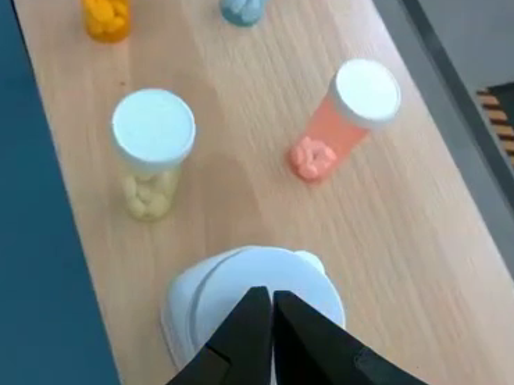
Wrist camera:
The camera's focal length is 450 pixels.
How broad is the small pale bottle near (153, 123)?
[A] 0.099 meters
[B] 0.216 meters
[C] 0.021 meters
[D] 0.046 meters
C
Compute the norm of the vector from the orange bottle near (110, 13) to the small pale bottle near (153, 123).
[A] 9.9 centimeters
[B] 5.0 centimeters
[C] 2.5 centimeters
A
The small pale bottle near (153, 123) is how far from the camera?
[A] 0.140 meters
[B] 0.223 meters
A
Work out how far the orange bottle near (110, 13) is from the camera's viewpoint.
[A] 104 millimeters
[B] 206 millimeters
B
